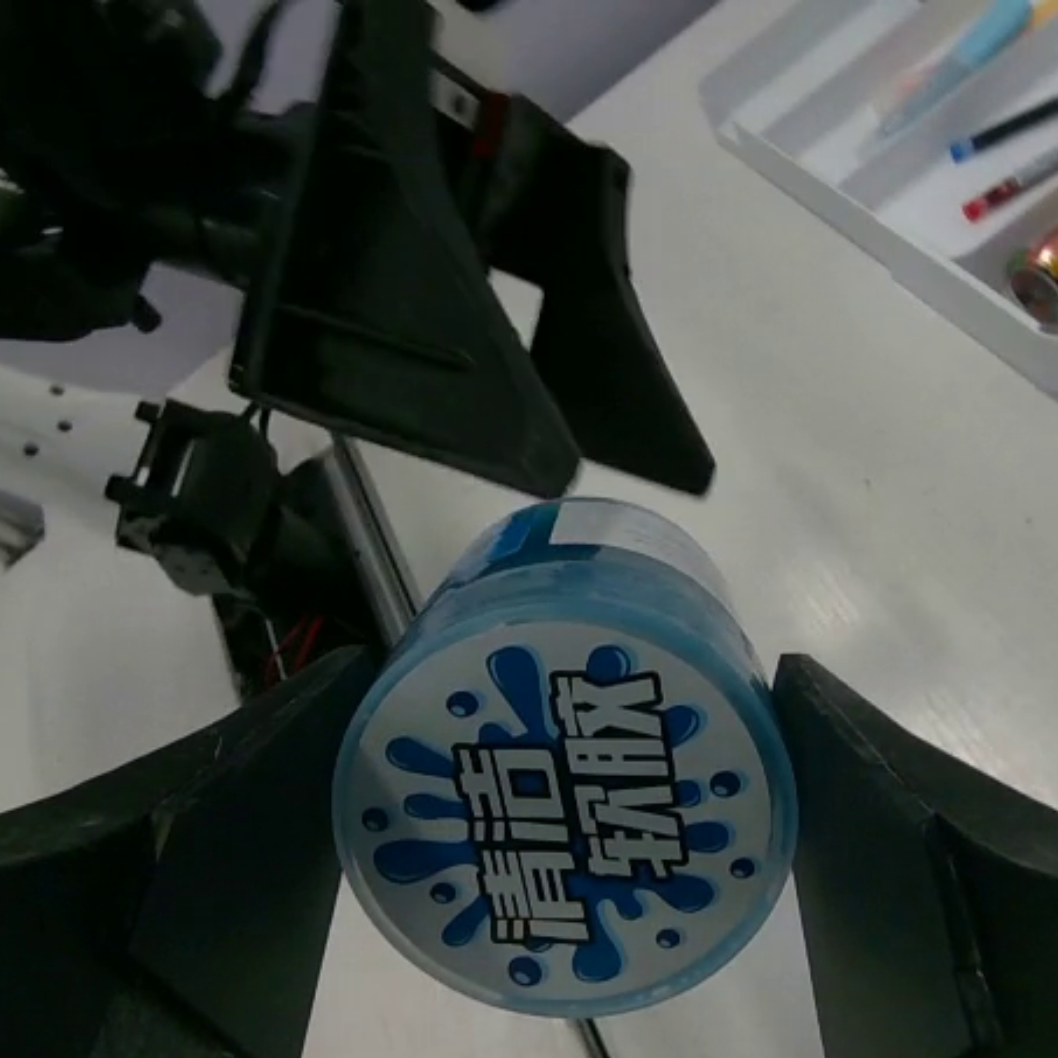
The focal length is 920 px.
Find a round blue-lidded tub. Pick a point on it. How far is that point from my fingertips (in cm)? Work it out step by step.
Where the fingertips would meet: at (570, 672), depth ≈ 14.9 cm
Round blue-lidded tub: at (564, 788), depth ≈ 12.4 cm
Forward = object depth − fingertip depth = 12.4 − 14.9 = -2.5 cm
Right of the fingertips ≈ 0.0 cm
Down from the fingertips ≈ 1.3 cm
Straight-line distance = √(forward² + right² + down²) = √((-2.5)² + 0.0² + 1.3²) = 2.8 cm
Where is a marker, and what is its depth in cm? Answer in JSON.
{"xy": [1035, 173], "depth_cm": 48.3}
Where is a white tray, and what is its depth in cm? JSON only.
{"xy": [785, 103], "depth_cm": 60.5}
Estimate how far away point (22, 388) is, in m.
0.448
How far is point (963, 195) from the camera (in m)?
0.504
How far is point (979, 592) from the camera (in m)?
0.404
